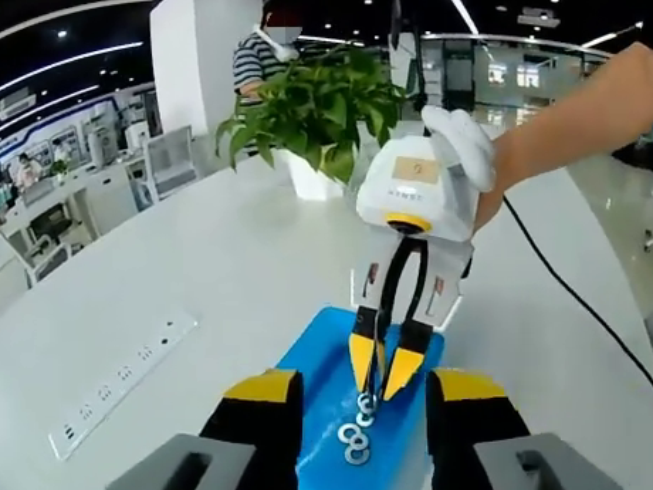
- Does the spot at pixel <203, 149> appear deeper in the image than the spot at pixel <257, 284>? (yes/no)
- Yes.
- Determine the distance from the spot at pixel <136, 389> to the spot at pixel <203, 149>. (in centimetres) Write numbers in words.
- Two hundred seventy-four centimetres.
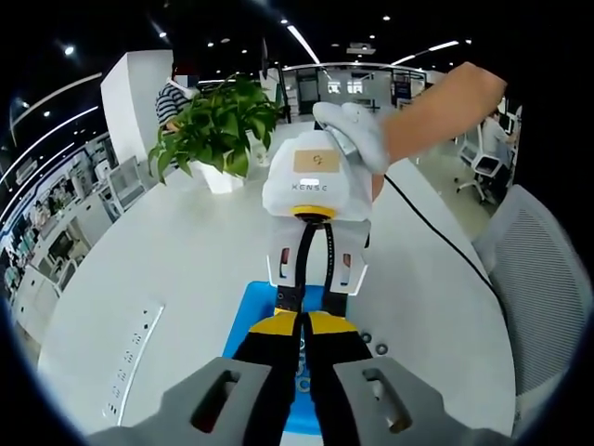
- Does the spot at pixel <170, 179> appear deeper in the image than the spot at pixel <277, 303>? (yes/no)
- Yes.
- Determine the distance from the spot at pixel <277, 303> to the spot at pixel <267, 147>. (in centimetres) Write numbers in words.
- Fifty centimetres.
